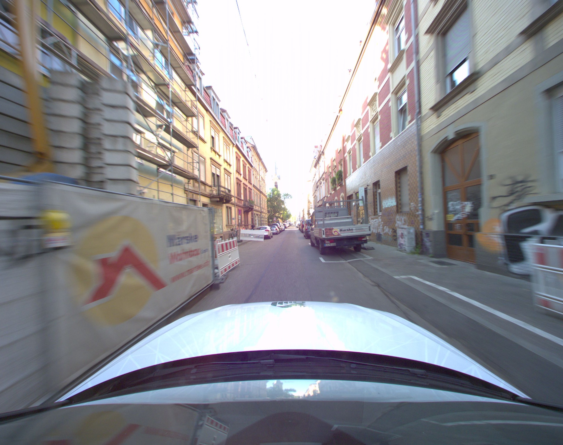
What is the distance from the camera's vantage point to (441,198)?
7.41 metres

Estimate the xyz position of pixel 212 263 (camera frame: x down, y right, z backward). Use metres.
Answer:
(1.00, -1.78, -5.11)

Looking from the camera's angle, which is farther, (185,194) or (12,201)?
(185,194)

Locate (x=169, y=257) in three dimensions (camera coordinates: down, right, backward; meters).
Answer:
(0.58, -1.89, -3.43)

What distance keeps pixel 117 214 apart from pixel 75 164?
261 centimetres

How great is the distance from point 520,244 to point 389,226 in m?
6.64

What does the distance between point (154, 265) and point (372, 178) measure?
12.9m

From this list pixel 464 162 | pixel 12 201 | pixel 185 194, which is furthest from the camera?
pixel 185 194

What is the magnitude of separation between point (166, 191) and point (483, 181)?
38.3ft

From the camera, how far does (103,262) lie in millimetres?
2281

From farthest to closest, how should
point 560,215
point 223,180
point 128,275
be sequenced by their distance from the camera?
point 223,180 → point 560,215 → point 128,275

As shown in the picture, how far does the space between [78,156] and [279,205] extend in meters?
62.2

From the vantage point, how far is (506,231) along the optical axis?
5.00 metres

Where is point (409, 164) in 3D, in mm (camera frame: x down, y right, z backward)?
(-2370, 5248, -8920)

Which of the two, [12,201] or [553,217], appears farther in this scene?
[553,217]

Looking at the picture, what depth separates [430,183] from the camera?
25.2ft

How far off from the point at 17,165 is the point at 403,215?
38.8 feet

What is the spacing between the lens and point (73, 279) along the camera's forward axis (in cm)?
194

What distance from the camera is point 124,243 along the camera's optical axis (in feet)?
8.40

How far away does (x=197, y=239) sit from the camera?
4.50 meters

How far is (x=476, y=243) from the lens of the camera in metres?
5.63

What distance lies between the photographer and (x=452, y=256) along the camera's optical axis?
712 centimetres

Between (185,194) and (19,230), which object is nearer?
(19,230)
